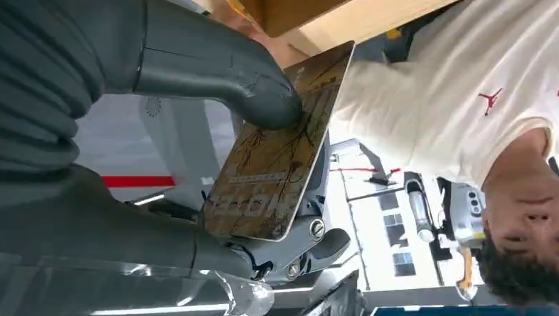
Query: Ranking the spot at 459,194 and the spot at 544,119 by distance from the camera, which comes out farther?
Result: The spot at 459,194.
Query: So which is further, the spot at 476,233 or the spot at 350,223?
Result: The spot at 350,223.
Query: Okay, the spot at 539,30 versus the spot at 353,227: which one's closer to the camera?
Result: The spot at 539,30.
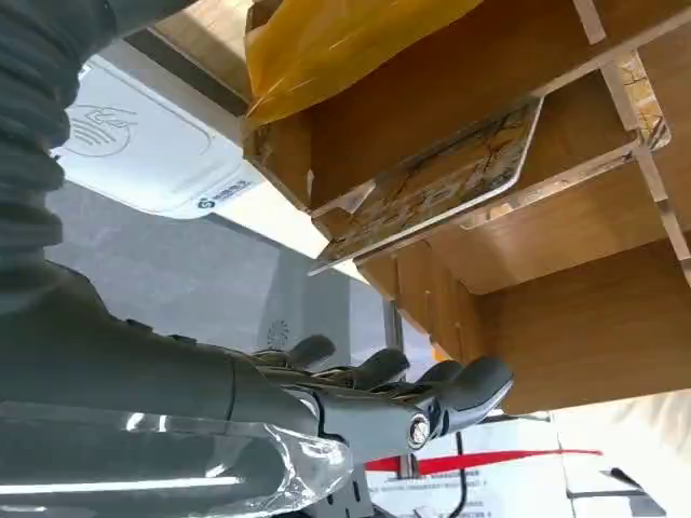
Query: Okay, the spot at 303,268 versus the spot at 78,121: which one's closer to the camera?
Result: The spot at 78,121.
